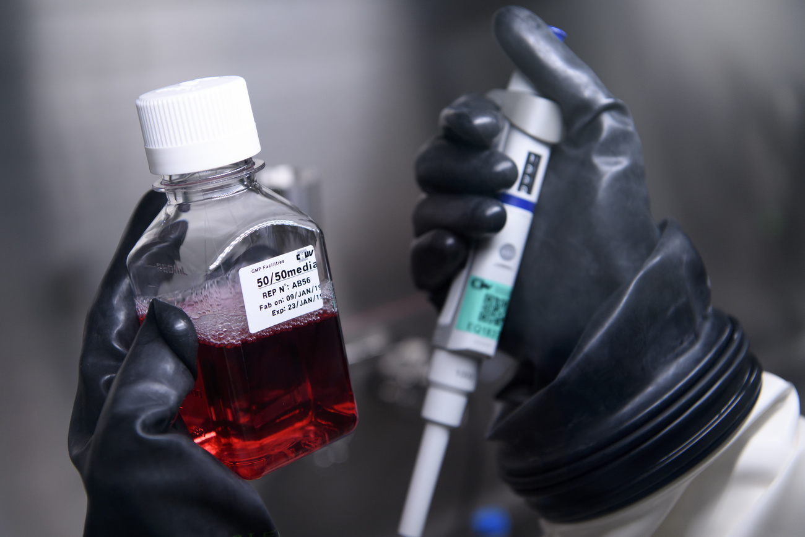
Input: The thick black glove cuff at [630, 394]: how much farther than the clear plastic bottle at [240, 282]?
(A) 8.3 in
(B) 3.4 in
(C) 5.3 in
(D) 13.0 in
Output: B
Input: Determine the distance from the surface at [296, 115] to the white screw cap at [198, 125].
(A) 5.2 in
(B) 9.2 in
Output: B
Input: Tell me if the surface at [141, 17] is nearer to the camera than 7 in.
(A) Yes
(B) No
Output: B
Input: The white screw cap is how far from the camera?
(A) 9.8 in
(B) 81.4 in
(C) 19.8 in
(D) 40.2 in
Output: A
